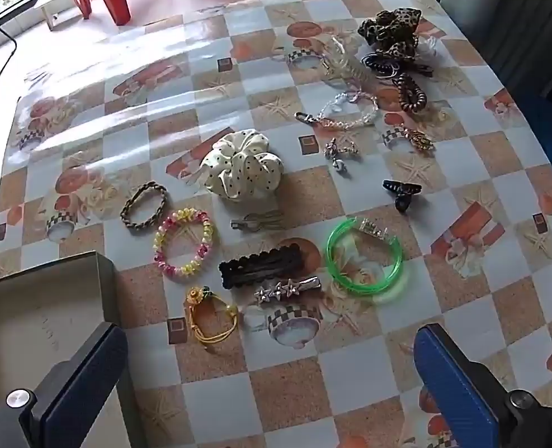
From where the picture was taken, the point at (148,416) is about 0.288 meters away.
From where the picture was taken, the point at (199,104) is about 0.427 meters away.
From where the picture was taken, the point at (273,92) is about 0.428 meters away.
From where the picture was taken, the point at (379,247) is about 0.346 meters away.
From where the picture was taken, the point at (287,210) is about 0.365 meters away.
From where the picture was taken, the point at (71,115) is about 0.435 meters away.
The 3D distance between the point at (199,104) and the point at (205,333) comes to 0.287 meters.
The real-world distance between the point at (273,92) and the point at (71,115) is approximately 0.302 meters.
